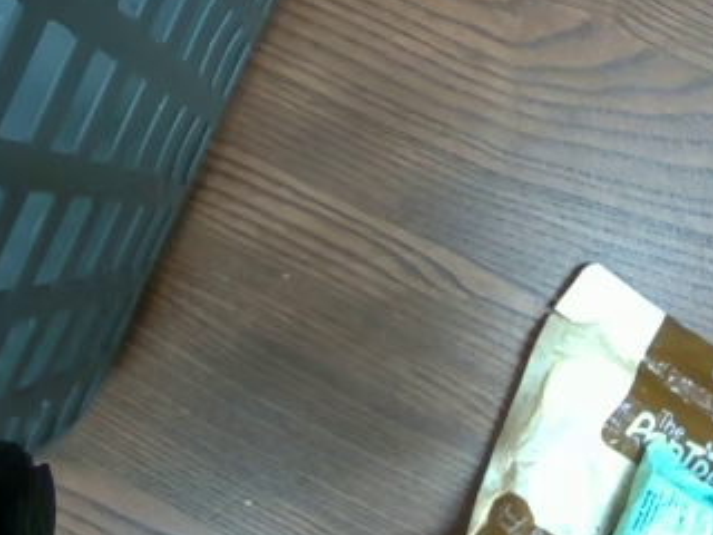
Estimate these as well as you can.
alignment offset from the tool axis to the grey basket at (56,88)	Left: 7.8 cm and up: 2.8 cm
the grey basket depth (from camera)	17.0 cm
